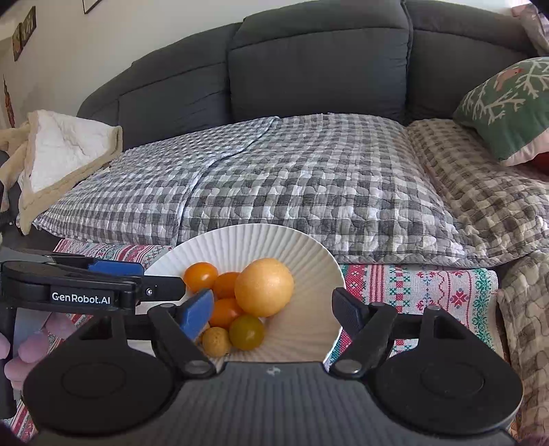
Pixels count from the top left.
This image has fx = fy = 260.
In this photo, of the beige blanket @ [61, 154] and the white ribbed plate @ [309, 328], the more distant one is the beige blanket.
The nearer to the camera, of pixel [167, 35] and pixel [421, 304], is pixel [421, 304].
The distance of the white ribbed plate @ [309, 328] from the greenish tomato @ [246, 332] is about 4.8 cm.
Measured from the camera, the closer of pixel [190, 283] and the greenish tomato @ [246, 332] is the greenish tomato @ [246, 332].
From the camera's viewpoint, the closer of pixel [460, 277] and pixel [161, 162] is pixel [460, 277].
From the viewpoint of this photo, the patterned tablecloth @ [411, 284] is 19.0 cm away.
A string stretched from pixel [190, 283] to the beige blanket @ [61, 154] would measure 119.5 cm.
